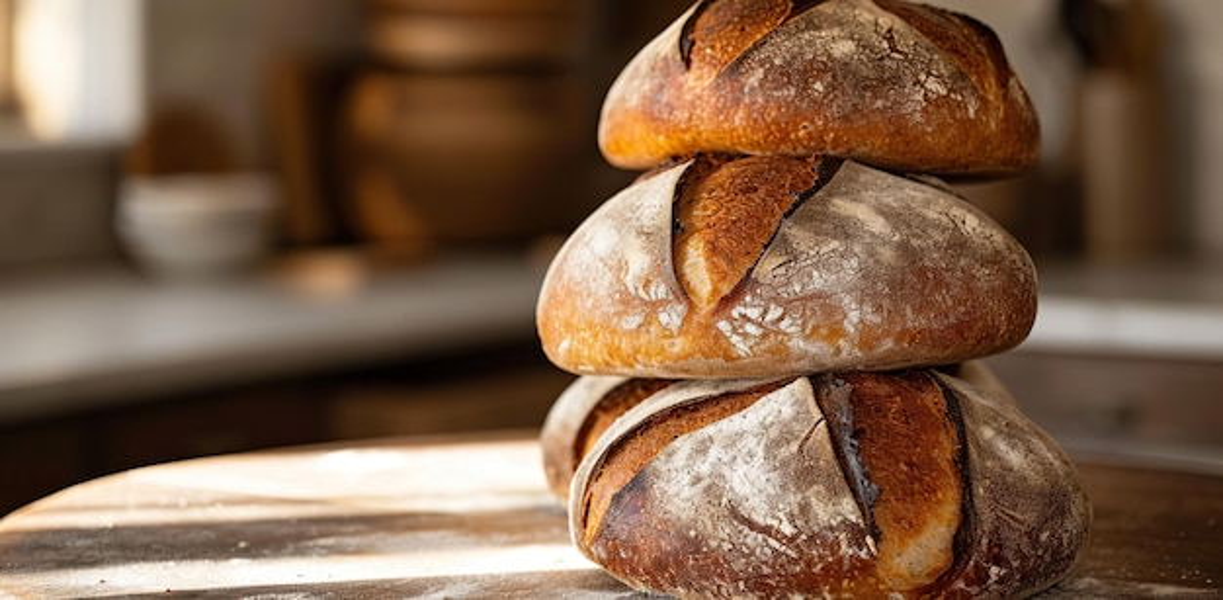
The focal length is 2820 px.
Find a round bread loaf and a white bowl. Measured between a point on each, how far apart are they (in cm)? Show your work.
Round bread loaf: pixel (782, 276), depth ≈ 133.9 cm
White bowl: pixel (196, 221), depth ≈ 255.5 cm
Difference in the image plane ≈ 46.1 cm
Depth difference = 255.5 − 133.9 = 121.6 cm
Straight-line distance = √(difference in the image plane² + depth difference²) = √(46.1² + 121.6²) = 130.0 cm
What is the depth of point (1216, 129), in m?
2.79
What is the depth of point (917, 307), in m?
1.34
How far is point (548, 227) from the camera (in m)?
2.95
